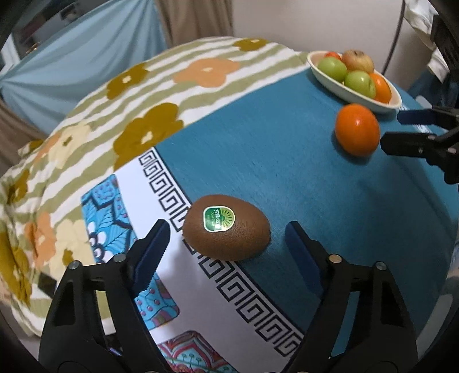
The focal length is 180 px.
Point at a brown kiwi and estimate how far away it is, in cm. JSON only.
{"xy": [222, 227], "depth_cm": 11.0}
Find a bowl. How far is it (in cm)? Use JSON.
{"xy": [338, 88], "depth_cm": 19.9}
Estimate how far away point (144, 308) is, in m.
0.109
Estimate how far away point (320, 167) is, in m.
0.168
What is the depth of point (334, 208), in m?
0.144
